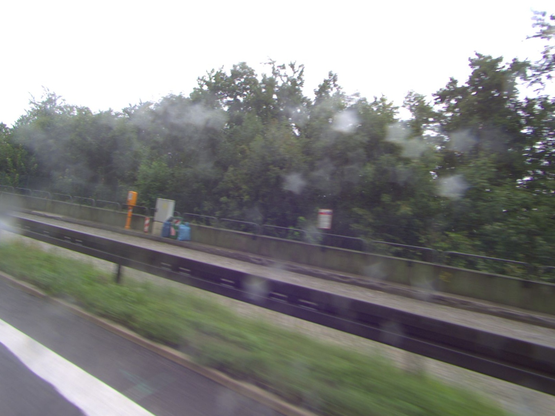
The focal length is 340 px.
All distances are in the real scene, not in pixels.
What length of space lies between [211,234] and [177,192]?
374 inches

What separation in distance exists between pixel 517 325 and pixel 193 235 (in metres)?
11.3

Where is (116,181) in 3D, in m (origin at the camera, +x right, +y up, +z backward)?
(-11.80, 1.86, -25.20)

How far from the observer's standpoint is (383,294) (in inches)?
358

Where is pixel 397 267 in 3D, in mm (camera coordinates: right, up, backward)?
(3566, -1692, -10103)

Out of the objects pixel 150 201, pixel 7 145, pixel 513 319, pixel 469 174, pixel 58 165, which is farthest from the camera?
pixel 7 145

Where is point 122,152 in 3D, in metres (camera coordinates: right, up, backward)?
(-13.32, 4.61, -29.56)

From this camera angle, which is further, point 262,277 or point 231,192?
point 231,192

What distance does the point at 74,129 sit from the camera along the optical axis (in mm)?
27116

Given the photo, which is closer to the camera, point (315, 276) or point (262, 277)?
point (262, 277)

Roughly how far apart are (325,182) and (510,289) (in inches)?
453

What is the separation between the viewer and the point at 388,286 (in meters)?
9.46

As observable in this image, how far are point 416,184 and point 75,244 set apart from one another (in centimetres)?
1425

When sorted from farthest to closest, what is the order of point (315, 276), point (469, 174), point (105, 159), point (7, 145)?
1. point (7, 145)
2. point (105, 159)
3. point (469, 174)
4. point (315, 276)

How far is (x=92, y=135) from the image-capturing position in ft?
79.5

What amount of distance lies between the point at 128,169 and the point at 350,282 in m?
21.2

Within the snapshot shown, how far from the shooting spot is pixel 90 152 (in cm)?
2676

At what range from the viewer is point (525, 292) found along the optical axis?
27.8ft

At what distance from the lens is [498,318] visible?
311 inches

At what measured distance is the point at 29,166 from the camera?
27.4 meters

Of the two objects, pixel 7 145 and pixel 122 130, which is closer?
pixel 122 130

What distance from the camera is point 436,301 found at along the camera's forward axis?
28.7 ft

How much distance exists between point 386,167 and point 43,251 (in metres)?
12.6
